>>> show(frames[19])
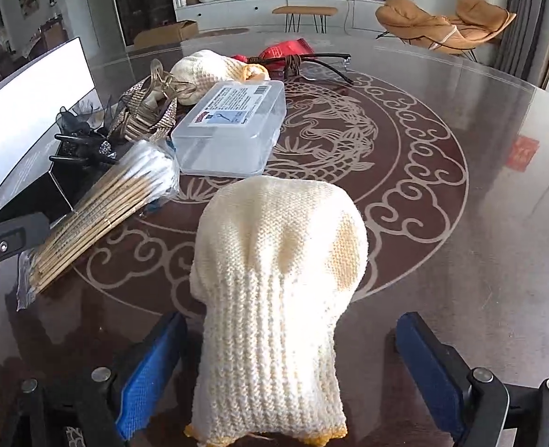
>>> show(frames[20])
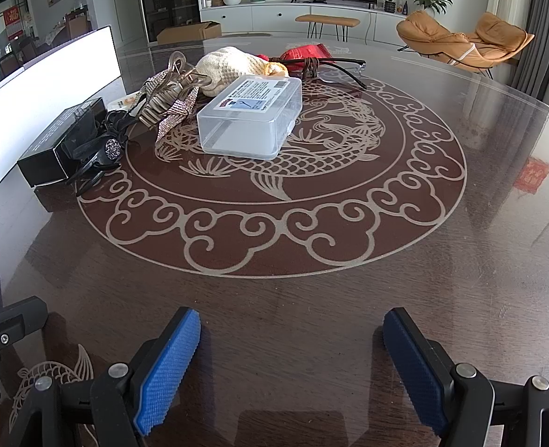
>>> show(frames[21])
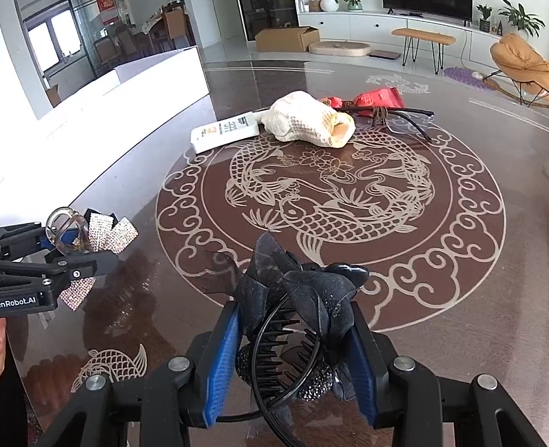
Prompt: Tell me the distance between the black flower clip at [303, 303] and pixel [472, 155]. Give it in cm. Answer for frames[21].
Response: 29.0

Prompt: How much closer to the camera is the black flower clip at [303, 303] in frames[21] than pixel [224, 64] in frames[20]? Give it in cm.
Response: 14.0

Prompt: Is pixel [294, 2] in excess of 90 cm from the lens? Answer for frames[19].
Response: Yes.

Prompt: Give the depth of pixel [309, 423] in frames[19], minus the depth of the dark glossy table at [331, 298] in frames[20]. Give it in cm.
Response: -6.3

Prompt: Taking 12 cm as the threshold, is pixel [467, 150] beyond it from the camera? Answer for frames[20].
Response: Yes.

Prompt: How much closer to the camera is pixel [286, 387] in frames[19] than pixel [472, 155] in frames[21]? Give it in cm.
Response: 19.8

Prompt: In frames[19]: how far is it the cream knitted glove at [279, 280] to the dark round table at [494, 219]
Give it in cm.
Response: 15.5

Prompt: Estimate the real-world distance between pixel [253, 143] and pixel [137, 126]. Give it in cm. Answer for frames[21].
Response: 21.6

